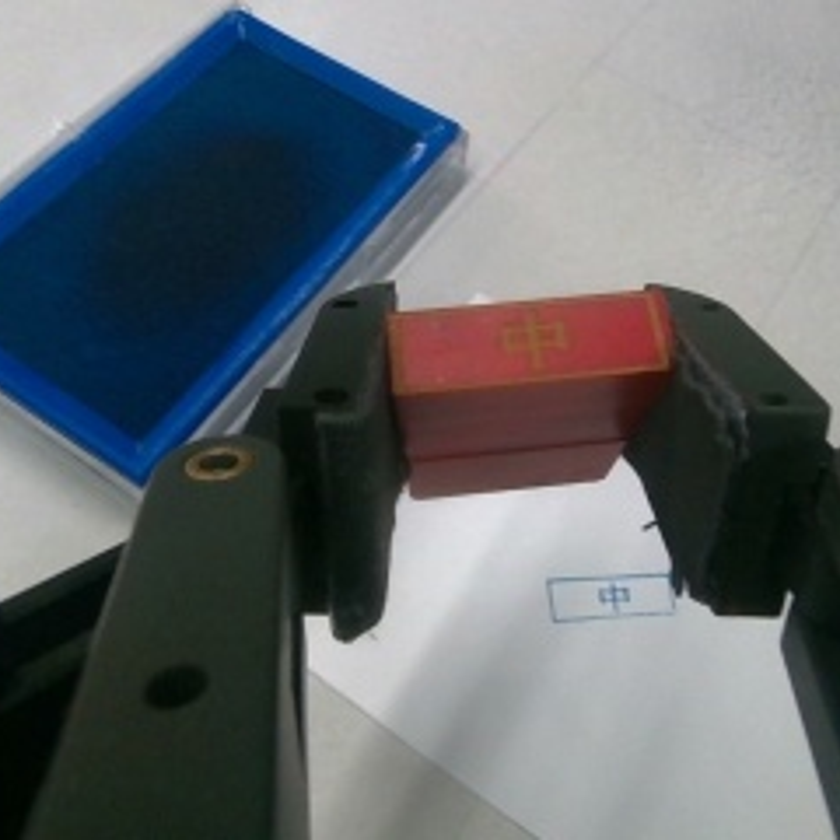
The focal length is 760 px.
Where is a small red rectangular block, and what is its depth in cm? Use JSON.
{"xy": [523, 390], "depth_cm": 7.9}
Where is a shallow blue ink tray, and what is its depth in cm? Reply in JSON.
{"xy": [166, 229], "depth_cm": 19.7}
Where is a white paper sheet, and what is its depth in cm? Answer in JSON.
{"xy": [565, 701], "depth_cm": 16.7}
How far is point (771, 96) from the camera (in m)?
0.259
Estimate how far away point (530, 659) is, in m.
0.171
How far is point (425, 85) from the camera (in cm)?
24.6
